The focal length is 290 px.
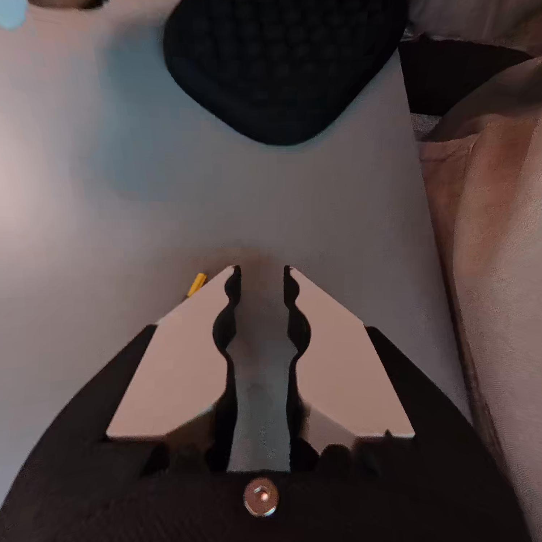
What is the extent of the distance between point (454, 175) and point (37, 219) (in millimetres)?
275

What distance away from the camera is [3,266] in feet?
0.500

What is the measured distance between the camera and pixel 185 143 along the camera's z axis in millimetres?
194

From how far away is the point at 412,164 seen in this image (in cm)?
21.7

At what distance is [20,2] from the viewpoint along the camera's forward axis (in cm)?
13.2

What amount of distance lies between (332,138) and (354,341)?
0.557 feet

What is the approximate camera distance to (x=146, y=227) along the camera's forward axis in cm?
17.2

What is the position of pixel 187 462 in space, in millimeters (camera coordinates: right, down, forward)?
(-17, 38, 54)

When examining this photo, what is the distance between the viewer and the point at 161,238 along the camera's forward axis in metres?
0.172

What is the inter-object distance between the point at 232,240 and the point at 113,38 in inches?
6.44

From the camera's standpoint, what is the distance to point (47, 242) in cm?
16.0

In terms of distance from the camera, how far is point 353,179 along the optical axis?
206 millimetres

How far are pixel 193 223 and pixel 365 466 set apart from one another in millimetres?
153

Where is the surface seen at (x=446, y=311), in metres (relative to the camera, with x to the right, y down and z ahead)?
(0.110, 0.027, 0.185)

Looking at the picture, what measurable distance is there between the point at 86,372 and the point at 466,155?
28.7 centimetres

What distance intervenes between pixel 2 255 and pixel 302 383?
0.579 ft

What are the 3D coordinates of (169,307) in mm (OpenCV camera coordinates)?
(-57, 21, 160)

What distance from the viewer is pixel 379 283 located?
185mm
